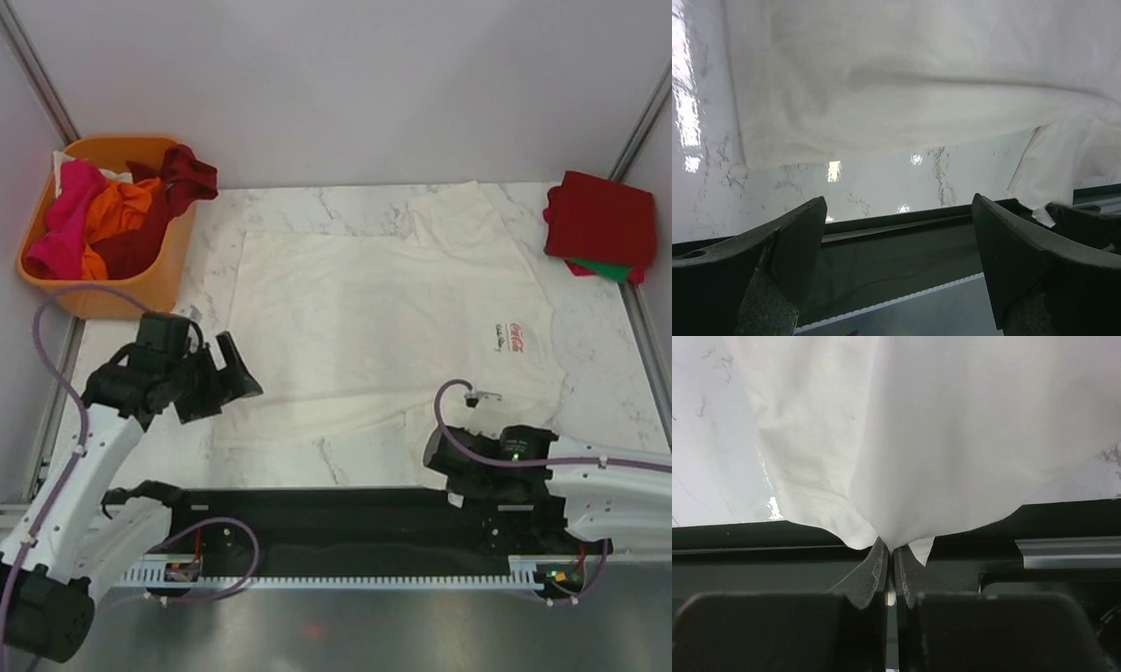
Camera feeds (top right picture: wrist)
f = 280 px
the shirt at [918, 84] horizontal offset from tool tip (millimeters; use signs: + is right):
+18
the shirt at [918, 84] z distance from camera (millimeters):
260
